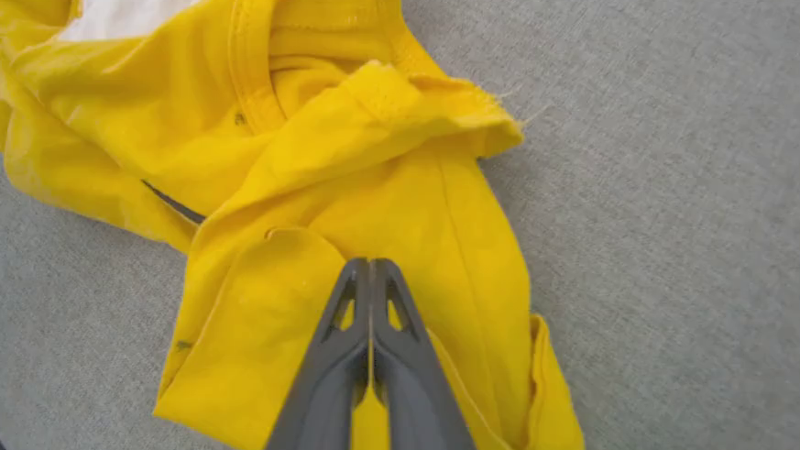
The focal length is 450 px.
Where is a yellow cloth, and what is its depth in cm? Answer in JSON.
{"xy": [301, 133], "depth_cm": 11.7}
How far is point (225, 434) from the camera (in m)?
0.120
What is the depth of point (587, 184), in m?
0.150
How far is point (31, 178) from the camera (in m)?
0.163
